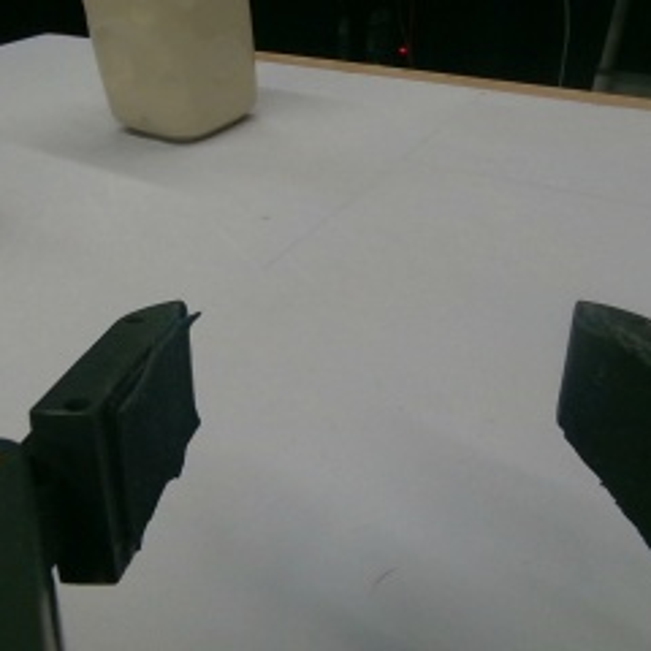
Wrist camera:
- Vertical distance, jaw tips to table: 6.0cm
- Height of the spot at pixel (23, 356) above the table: 0.0cm
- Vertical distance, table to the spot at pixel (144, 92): 3.2cm
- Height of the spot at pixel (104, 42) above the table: 5.8cm
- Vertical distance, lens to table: 13.6cm
